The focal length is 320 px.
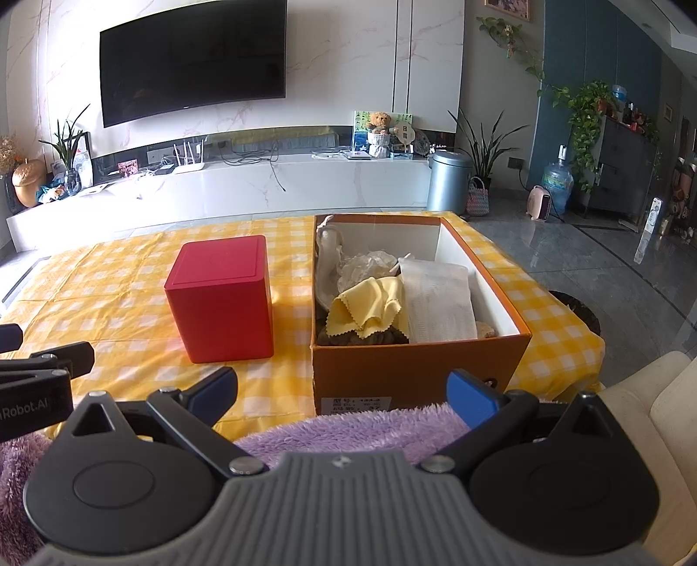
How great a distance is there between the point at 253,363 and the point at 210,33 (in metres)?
1.939

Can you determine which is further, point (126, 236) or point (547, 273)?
point (126, 236)

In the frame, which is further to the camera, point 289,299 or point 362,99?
point 362,99

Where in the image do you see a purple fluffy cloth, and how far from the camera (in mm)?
(349, 431), 226 mm

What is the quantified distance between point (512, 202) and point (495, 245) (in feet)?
6.476

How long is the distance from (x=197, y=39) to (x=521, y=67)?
2.272 metres

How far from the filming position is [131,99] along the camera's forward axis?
4.628 feet

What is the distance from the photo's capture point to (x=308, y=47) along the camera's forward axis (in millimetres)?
1563

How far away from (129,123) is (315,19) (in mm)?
1350

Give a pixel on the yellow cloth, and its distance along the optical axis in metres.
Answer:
(366, 311), 0.338 metres

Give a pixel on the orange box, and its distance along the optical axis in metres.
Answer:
[418,370], 0.286 metres

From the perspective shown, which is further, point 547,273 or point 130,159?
point 130,159

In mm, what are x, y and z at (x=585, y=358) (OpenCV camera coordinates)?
(381, 101, 407)

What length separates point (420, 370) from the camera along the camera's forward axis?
286 mm

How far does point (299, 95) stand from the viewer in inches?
68.69

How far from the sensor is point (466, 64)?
1.770 metres

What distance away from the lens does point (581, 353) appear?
414mm

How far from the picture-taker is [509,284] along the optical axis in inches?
22.38

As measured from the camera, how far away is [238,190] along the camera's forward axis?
5.838 ft

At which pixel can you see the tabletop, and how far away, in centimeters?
(131, 279), 54.4 centimeters

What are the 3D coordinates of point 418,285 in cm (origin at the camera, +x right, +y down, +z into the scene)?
(8.7, -1.0, 37.7)
